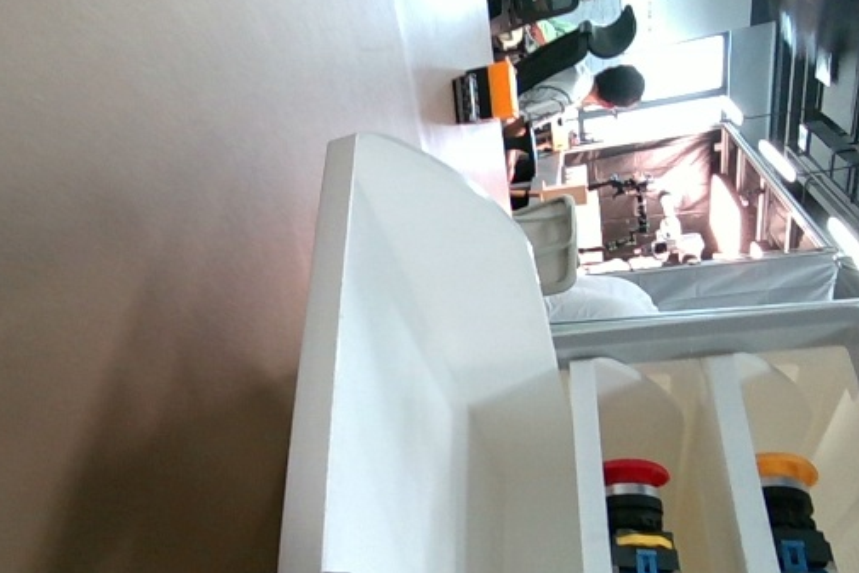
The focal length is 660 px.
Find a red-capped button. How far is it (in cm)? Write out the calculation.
Location: (623, 471)
Edge pixels: (604, 471), (667, 474)
Size in pixels = √((667 − 604)² + (474 − 471)²) = 63 px
True size ≈ 2.8 cm
Depth = focal length × true size / size in pixels = 660 × 2.8 / 63 = 29.3 cm
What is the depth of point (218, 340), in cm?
30.0
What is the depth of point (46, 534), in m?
0.200
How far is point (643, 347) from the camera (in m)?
0.347
